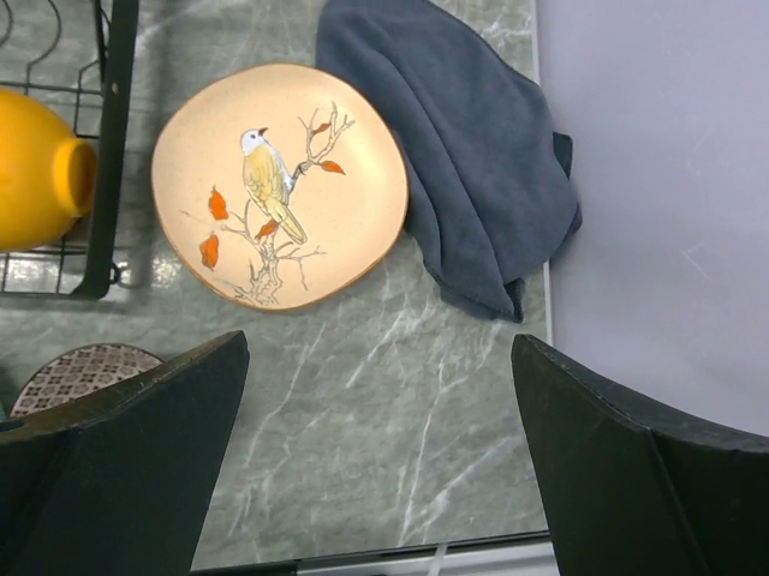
If arms enter from the left and right edges of the photo and the nearer arm always does the grasp, should the right arm take the brown patterned small bowl located at 87,369? no
Suppose the brown patterned small bowl located at 87,369 and a cup placed at the exact middle of the image trade positions. Which way does the cup travel, left or right? left
